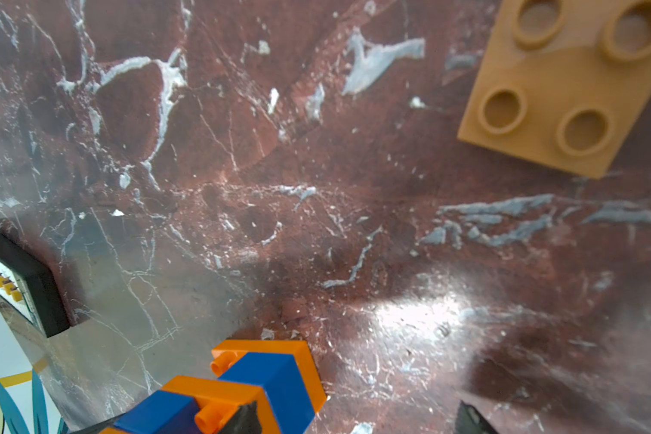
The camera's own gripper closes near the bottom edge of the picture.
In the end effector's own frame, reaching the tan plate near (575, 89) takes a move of 1.7 in to the right, 3.5 in up and 0.1 in forward.
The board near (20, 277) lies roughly 13.4 in from the fingertips.
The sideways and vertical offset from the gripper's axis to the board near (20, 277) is 11.7 in to the left and 1.7 in down.
